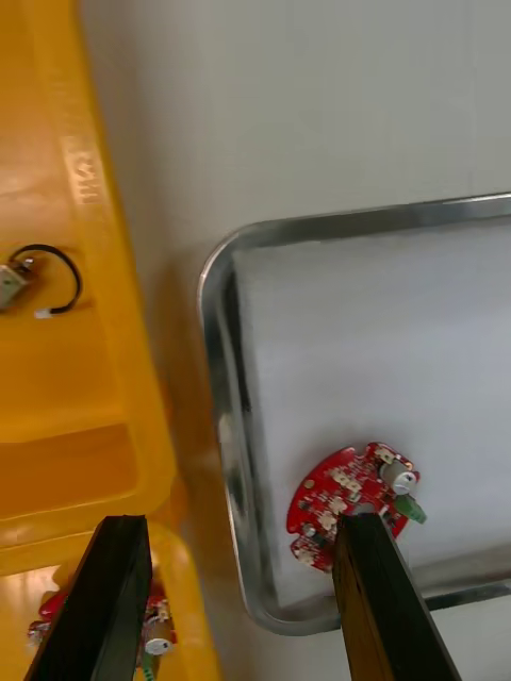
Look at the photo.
1. camera to the tray at (218, 351) distance pls
Report lengths in cm.
21.5cm.
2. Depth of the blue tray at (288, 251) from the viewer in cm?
No blue tray in view.
